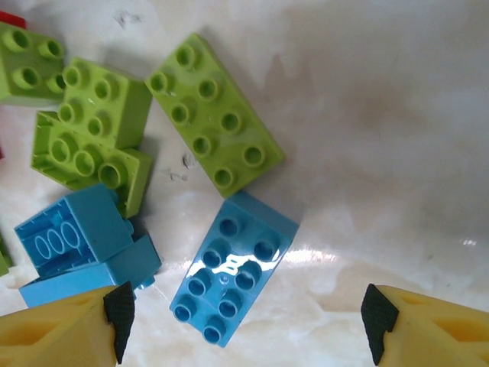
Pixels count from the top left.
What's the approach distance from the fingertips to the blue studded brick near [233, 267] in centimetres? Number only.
3.0
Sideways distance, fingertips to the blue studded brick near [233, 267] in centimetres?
left: 0.5
